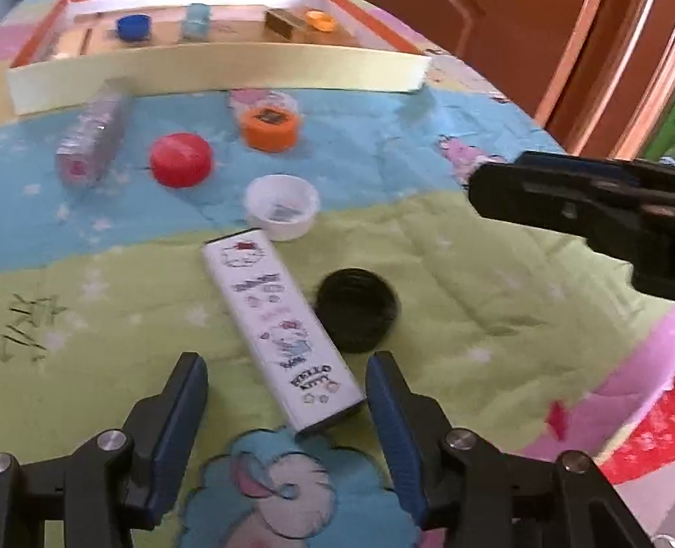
Work out whether the spot at (293, 395) or the spot at (301, 190) is the more distant one. -> The spot at (301, 190).
Does the spot at (16, 423) lie farther from the camera than the spot at (402, 7)? Return a boolean. -> False
Who is nearer to the camera, the spot at (213, 2) or the spot at (370, 459)? -> The spot at (370, 459).
What's the z-distance of the spot at (74, 81) from the camera? In centimetres, please. -> Roughly 18.4 cm.
Distance between the spot at (293, 395) and the spot at (370, 459) please
In centimetres, please. -> Roughly 3.3 cm.
